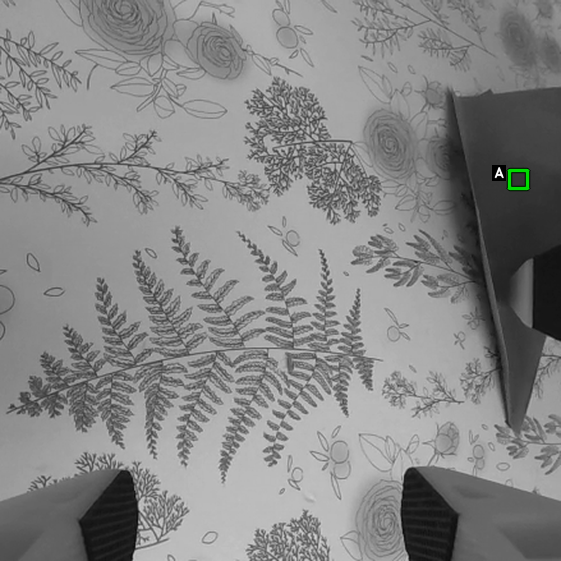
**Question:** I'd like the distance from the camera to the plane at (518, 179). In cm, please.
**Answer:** That's 28.5 cm.

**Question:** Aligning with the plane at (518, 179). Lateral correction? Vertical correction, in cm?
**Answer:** 14.6 cm right and 1.4 cm up to line up with the plane at (518, 179).

